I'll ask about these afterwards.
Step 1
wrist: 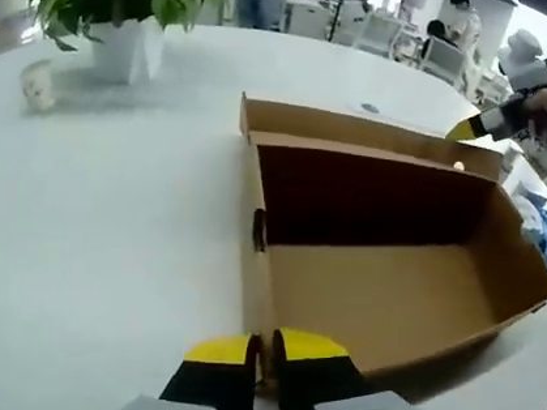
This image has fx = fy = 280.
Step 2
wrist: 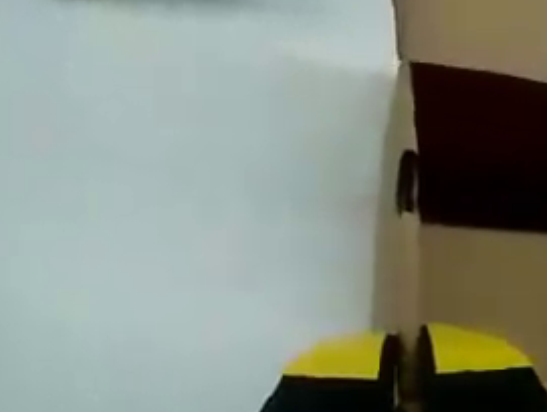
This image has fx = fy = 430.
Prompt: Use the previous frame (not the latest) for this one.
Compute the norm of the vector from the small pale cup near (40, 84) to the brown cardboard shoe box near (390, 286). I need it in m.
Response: 0.574

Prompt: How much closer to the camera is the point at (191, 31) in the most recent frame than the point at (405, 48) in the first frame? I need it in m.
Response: 2.874

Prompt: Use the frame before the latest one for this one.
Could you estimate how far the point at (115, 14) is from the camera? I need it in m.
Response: 0.298

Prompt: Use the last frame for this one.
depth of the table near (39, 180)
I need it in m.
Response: 0.266

